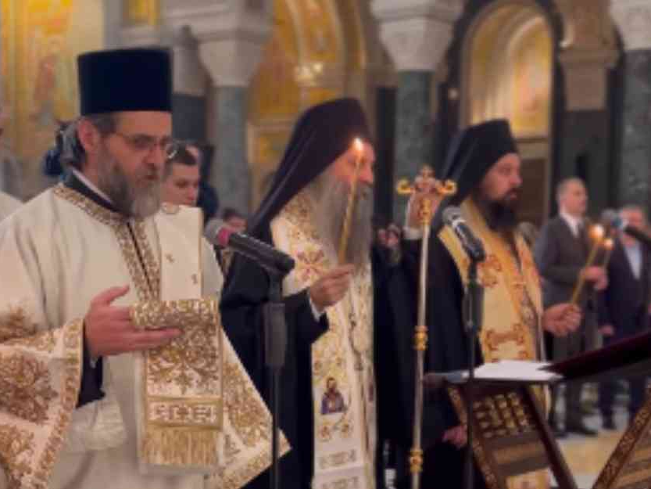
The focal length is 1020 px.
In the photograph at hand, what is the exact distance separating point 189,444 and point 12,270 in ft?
1.81

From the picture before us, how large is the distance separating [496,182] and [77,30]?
28.3 ft

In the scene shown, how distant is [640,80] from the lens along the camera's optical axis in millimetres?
10731

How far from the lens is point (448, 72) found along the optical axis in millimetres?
17326

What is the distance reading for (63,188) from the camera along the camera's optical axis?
2.43m

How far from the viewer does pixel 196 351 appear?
2.29 m

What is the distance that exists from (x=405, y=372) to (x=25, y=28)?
11.9 m

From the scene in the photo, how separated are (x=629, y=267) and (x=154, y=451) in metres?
6.43

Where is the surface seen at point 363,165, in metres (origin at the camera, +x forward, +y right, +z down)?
(3.48, 0.13, -0.27)

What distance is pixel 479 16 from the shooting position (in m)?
17.2

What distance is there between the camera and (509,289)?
4.43 metres

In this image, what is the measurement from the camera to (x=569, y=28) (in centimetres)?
1570

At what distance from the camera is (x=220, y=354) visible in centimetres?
232

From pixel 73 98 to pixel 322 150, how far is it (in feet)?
37.0

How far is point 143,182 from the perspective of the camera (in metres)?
2.35

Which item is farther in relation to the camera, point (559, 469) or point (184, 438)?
point (559, 469)

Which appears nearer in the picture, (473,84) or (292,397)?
(292,397)

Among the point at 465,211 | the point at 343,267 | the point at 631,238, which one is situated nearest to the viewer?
the point at 343,267

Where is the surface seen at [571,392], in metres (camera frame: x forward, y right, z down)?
(7.88, 1.89, 1.14)

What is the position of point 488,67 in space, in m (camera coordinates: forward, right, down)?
(17.80, 2.82, -3.07)

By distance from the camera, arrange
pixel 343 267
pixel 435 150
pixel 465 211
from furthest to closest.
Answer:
1. pixel 435 150
2. pixel 465 211
3. pixel 343 267

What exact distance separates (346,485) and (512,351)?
1130 millimetres

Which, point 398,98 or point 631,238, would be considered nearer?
point 631,238
